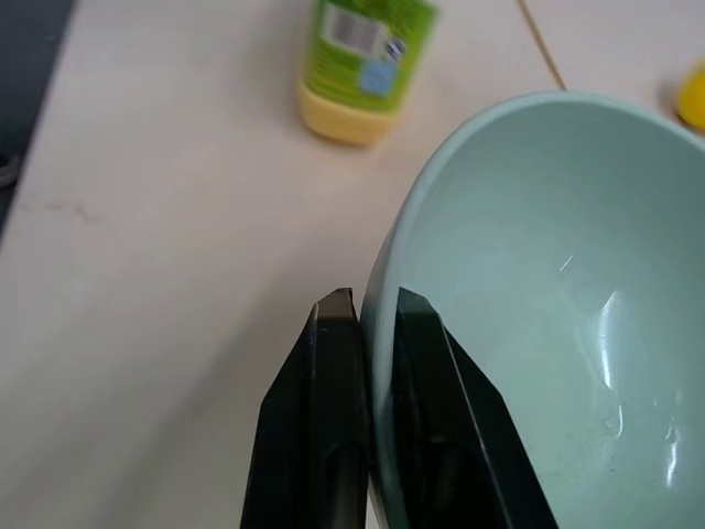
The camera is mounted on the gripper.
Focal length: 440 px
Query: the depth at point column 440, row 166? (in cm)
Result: 7.9
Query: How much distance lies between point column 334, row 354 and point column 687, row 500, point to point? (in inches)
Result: 5.8
